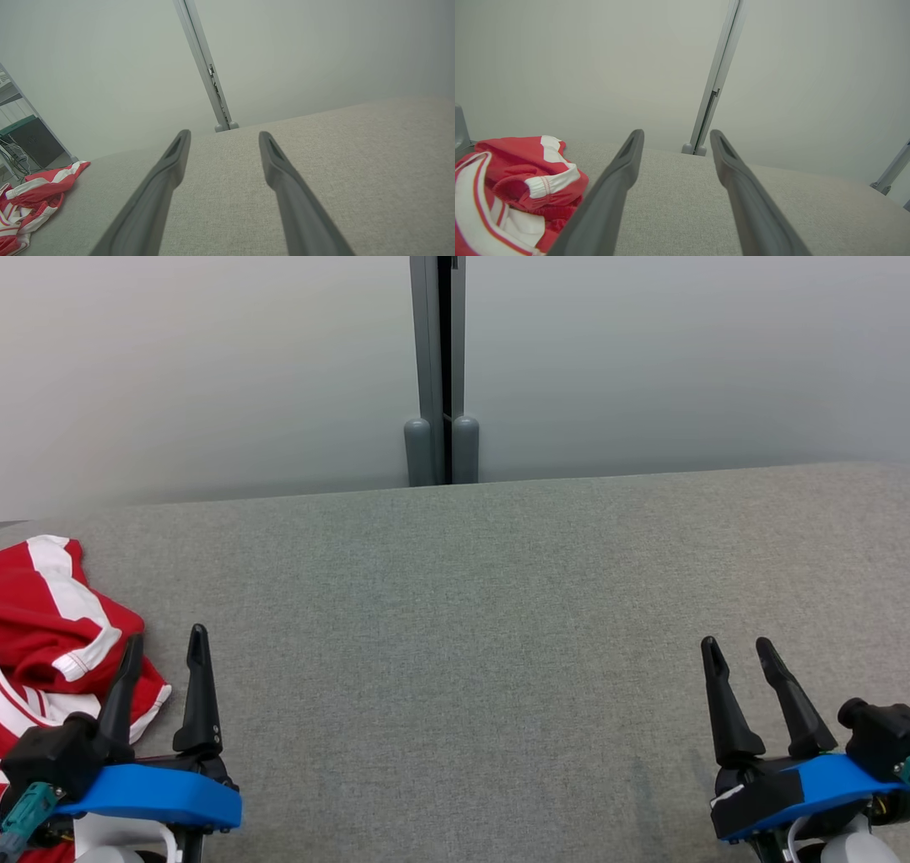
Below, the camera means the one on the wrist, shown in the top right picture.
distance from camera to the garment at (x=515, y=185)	192 mm.
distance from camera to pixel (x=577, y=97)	684 mm.
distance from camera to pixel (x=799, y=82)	704 mm.
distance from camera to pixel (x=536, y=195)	168 mm.
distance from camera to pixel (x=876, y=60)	678 mm.
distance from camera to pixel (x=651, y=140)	784 mm.
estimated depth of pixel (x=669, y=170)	386 mm.
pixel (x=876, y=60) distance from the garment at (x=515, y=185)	1159 mm.
